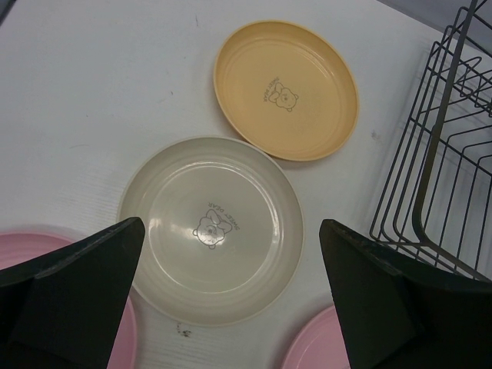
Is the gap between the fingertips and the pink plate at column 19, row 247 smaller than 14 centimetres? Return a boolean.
false

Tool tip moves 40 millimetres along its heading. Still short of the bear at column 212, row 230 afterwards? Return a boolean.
true

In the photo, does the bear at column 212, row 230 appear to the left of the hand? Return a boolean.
true

